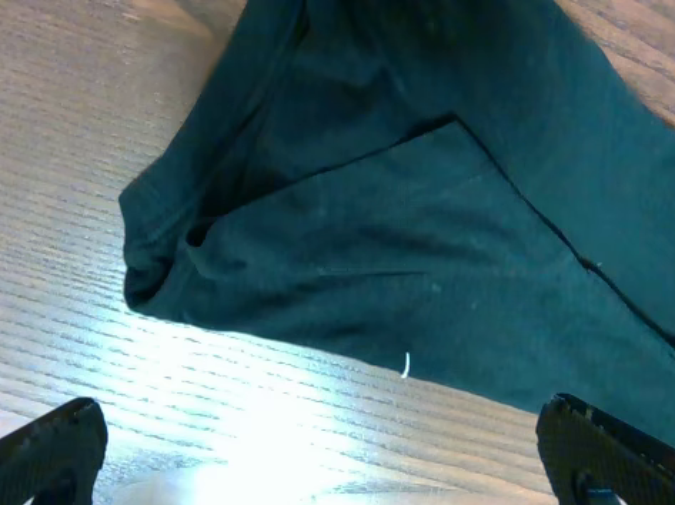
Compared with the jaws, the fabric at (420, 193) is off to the right.
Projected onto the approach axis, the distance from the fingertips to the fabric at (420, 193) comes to 127 mm.
